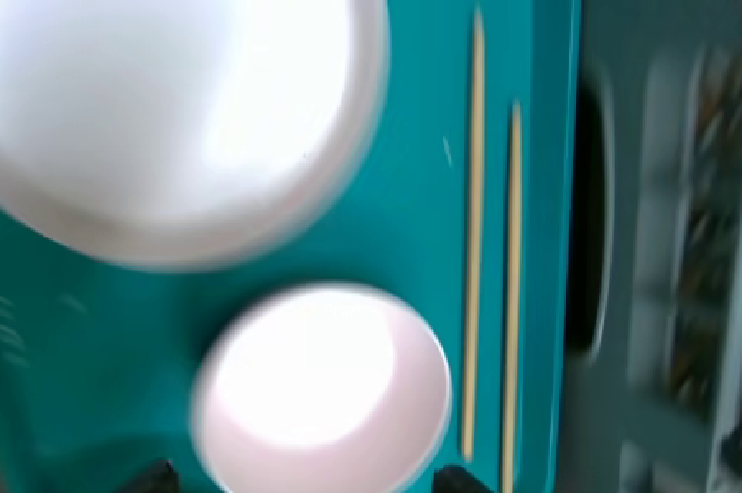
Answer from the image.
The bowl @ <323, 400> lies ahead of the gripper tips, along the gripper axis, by 6 inches.
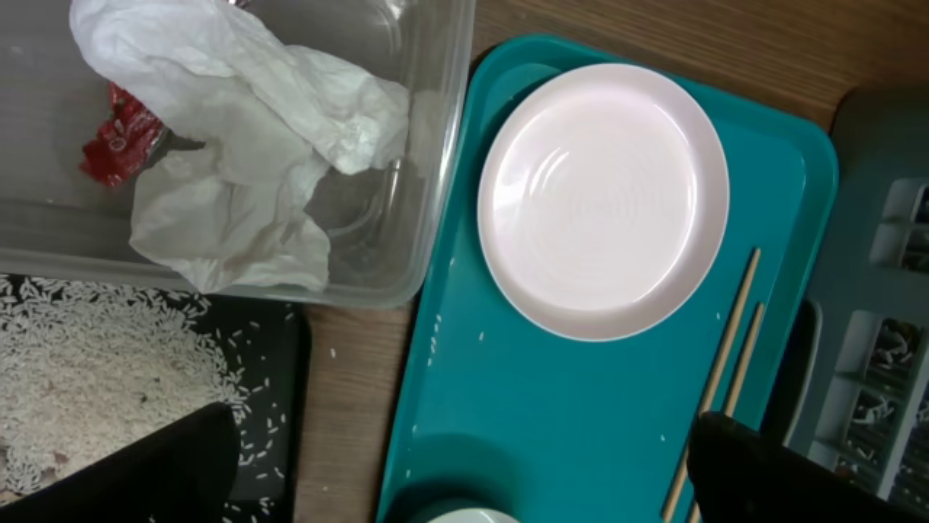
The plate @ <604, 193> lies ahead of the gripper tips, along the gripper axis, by 10 inches.
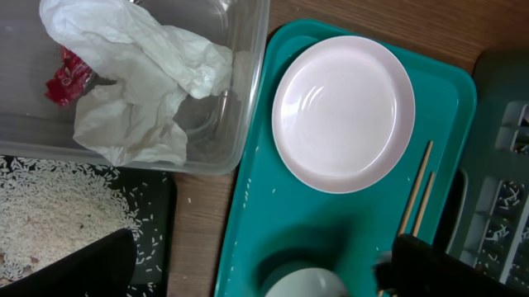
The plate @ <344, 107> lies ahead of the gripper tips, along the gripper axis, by 10 inches.
